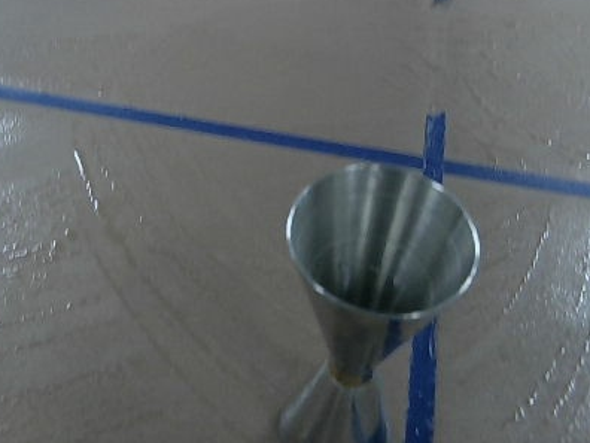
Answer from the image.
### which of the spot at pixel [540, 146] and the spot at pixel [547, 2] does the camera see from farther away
the spot at pixel [547, 2]

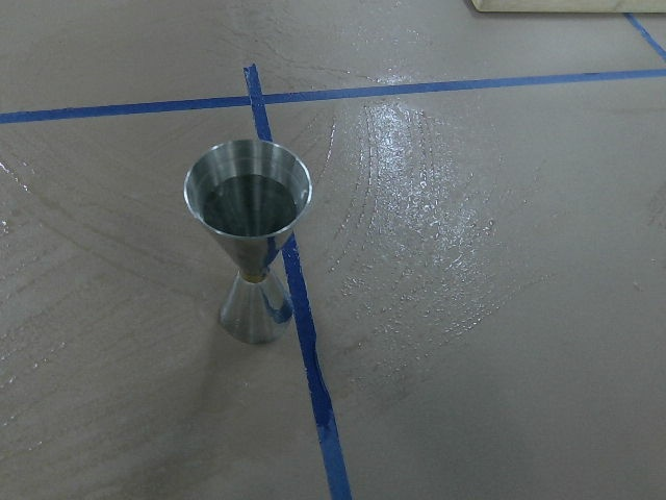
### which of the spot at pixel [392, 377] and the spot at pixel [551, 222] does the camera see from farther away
the spot at pixel [551, 222]

